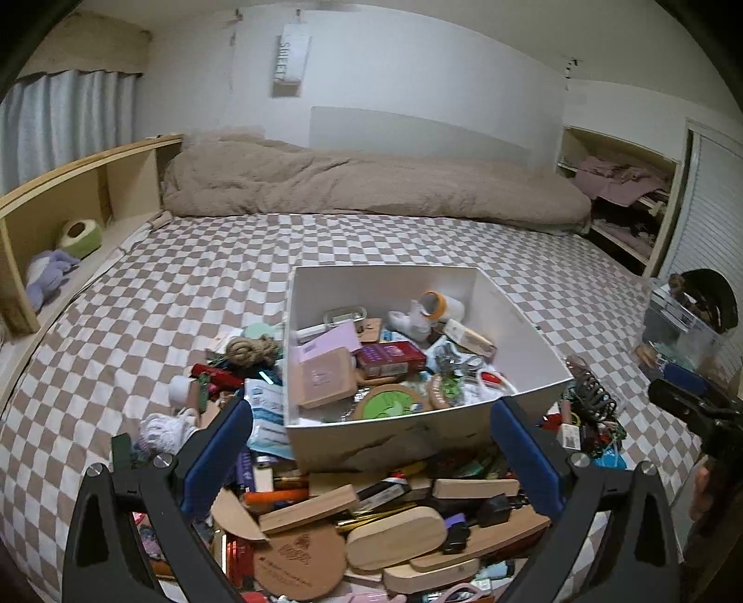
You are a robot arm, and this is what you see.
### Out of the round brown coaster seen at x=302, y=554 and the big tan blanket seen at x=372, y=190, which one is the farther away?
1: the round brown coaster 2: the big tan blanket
2

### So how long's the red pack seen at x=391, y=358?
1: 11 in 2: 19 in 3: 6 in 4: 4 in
4

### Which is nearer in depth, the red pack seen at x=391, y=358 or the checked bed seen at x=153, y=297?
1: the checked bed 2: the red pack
2

